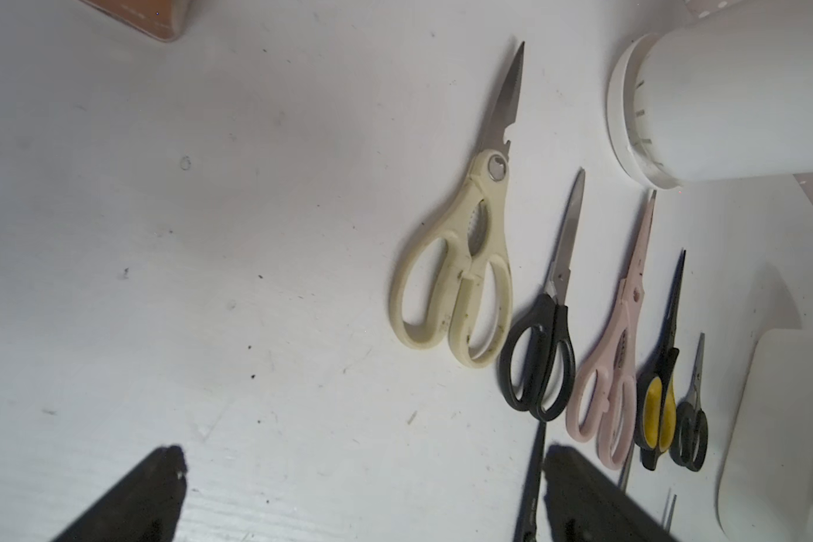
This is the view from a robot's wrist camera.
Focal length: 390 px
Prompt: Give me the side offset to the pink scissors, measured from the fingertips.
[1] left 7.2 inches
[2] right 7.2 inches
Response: [2] right 7.2 inches

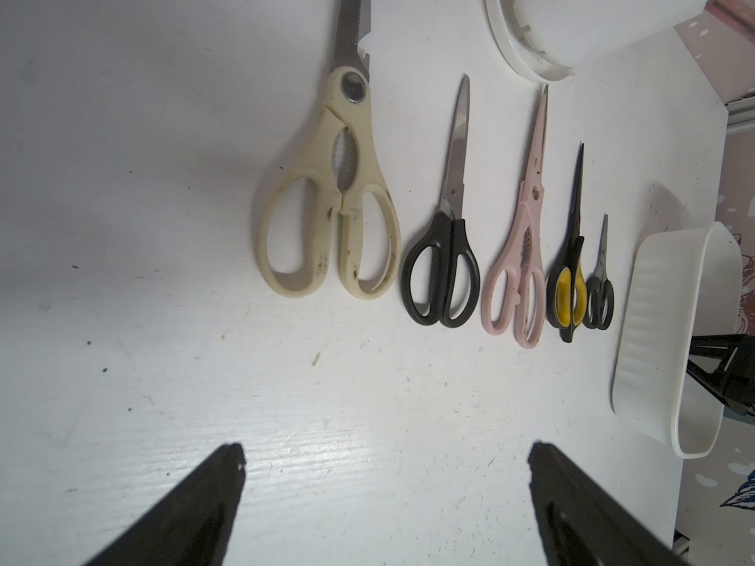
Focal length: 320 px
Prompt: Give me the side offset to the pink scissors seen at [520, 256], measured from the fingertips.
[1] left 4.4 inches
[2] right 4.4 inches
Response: [2] right 4.4 inches

